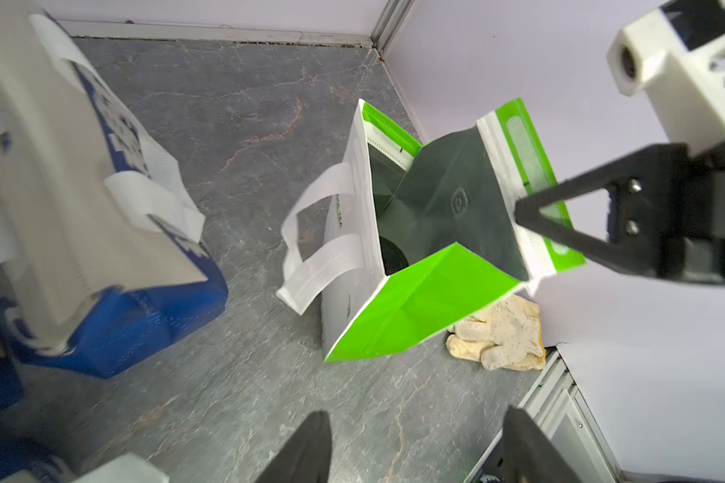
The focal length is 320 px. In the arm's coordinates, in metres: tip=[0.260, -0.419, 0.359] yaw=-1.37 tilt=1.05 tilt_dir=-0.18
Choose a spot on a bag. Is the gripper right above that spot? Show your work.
Bag: pixel (408, 271)
Where the gripper would land: (242, 423)
Error right in the picture ≈ 0.037 m
Error up in the picture ≈ 0.077 m
Picture right, in the arm's axes = (cos(yaw), sin(yaw)) = (cos(-1.37), sin(-1.37)) = (0.199, -0.980)
Picture up, in the arm's axes = (-sin(yaw), cos(yaw)) = (0.980, 0.199)
Move = error right × picture right + error up × picture up = 0.037 × (0.199, -0.980) + 0.077 × (0.980, 0.199) = (0.083, -0.021) m
Target = tip + move = (0.260, -0.419) + (0.083, -0.021) = (0.343, -0.440) m
Distance to move = √(0.083² + (-0.021)²) = 0.086 m
Lined up (within 0.02 m)? 0.086 ≥ 0.02, so no
